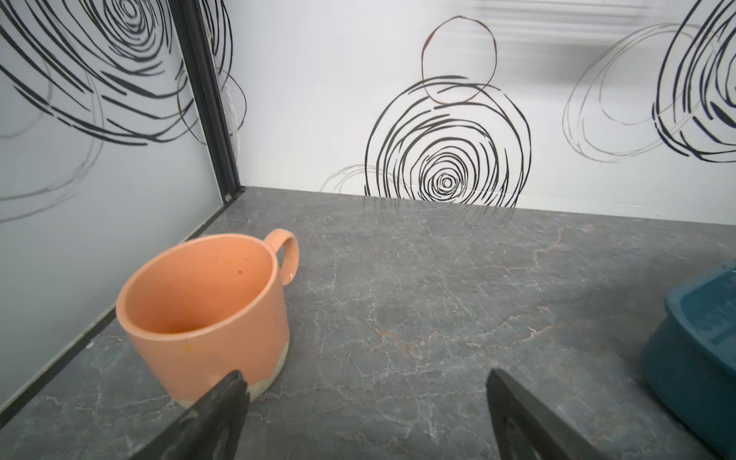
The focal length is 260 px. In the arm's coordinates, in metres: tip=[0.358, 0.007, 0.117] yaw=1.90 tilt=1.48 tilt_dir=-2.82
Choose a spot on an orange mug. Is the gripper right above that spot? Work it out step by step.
Orange mug: at (207, 314)
Spot straight below the gripper: below the image
Gap right in the image ≈ -0.126 m
Gap up in the image ≈ 0.093 m
Image right, in the arm's axes = (cos(yaw), sin(yaw)) = (cos(1.90), sin(1.90)) = (-0.323, 0.946)
Image up, in the arm's axes = (-sin(yaw), cos(yaw)) = (-0.946, -0.323)
Move = gap right * image right + gap up * image up = -0.126 * (-0.323, 0.946) + 0.093 * (-0.946, -0.323) = (-0.047, -0.149) m
Goal = tip + move = (0.358, 0.007) + (-0.047, -0.149) = (0.311, -0.142) m
Length of the move = sqrt((-0.047)^2 + (-0.149)^2) = 0.156 m
Lined up (within 0.02 m)? 0.156 >= 0.02, so no
